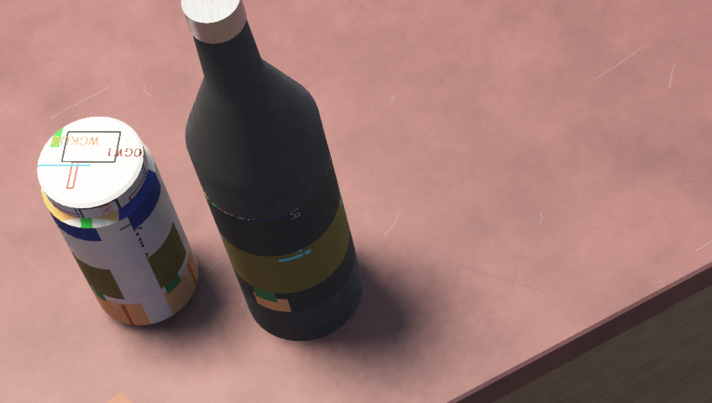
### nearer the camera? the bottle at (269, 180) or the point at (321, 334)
the bottle at (269, 180)

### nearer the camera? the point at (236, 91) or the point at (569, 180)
the point at (236, 91)

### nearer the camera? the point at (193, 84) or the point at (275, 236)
the point at (275, 236)

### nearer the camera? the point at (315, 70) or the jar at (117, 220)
the jar at (117, 220)

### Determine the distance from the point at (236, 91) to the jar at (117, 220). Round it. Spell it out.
fifteen centimetres

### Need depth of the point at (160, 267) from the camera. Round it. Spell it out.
one hundred six centimetres

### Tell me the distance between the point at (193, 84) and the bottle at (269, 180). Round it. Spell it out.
twenty-nine centimetres

